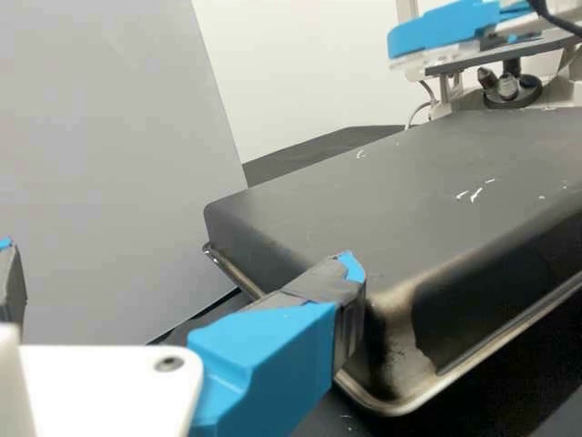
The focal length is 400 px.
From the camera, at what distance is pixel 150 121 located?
39.7 cm

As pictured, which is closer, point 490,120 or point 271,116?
point 490,120

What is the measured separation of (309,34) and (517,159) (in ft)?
5.211

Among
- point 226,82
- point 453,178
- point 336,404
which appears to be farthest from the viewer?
point 226,82

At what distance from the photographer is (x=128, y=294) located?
0.402 m

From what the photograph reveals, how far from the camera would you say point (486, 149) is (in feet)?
1.141

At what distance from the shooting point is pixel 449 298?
190 millimetres

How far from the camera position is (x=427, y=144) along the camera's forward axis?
414 mm

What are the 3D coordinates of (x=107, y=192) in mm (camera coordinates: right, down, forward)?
(-169, -26, 382)

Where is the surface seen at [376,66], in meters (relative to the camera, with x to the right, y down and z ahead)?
(0.339, -0.593, 1.580)

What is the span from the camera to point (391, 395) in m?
0.182

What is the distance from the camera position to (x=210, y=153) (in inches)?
17.12

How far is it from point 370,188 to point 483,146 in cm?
11.4

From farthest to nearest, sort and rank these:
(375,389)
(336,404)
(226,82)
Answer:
1. (226,82)
2. (336,404)
3. (375,389)

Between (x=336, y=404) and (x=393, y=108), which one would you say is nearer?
(x=336, y=404)

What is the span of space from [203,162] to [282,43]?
1.392m

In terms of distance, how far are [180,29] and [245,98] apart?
1.255m

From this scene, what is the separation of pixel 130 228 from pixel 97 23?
184 mm

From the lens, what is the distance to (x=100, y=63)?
1.205 feet

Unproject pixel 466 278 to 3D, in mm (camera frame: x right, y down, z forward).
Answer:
(84, 27, 194)

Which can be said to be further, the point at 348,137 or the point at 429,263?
the point at 348,137

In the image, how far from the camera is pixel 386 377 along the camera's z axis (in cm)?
18.2

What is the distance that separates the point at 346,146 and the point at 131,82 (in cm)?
118.6
